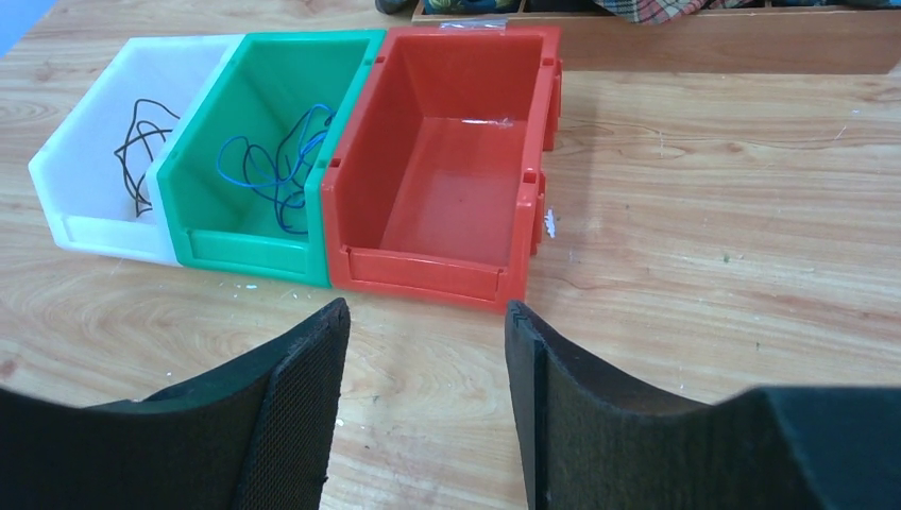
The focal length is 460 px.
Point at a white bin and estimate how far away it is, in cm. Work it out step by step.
Position in the image: (164, 69)
Edge pixels: (92, 252), (153, 37)
Apparent span = √((153 - 92)² + (252 - 37)²) = 223 px
True span ≈ 18.5 cm
Distance = focal length · true span / apparent span = 460 · 18.5 / 223 = 38.2 cm
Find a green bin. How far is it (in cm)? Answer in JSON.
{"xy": [292, 71], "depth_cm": 36.4}
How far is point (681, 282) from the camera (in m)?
0.274
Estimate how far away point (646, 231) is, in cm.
29.5
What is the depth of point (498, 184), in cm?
33.4
